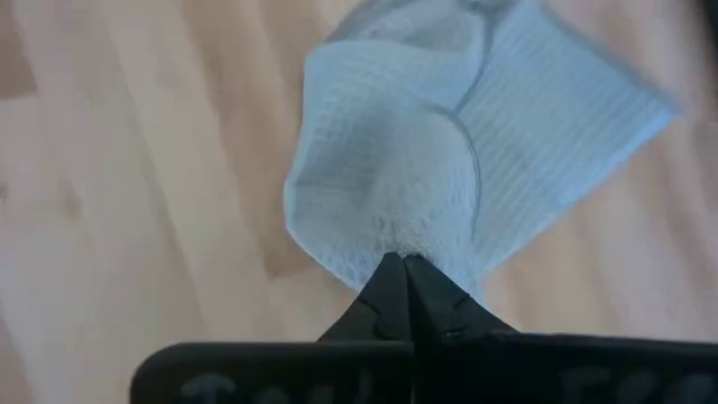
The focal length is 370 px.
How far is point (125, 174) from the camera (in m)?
0.211
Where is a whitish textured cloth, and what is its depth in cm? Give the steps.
Pixel: (475, 116)
Edge pixels: (343, 23), (539, 231)
Size in pixels = √((539 − 343)² + (231 − 23)²) = 286 px
Real size ≈ 19.2 cm
Depth = focal length × real size / size in pixels = 370 × 19.2 / 286 = 24.8 cm
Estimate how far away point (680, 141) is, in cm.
29.5
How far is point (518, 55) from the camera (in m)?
0.250
